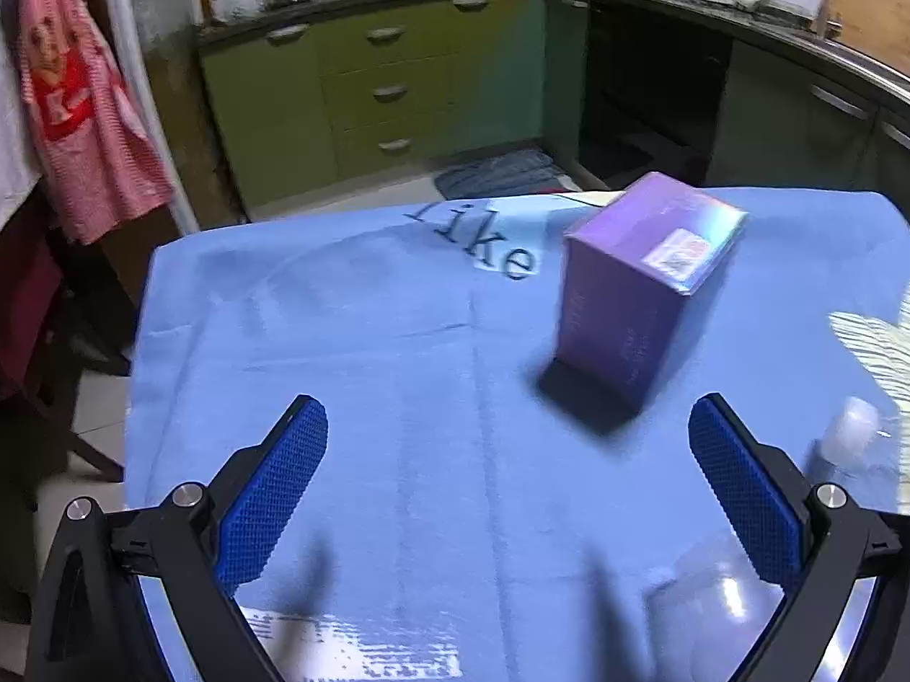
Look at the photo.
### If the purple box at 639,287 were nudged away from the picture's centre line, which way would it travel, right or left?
right

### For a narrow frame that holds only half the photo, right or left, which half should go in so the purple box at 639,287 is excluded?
left

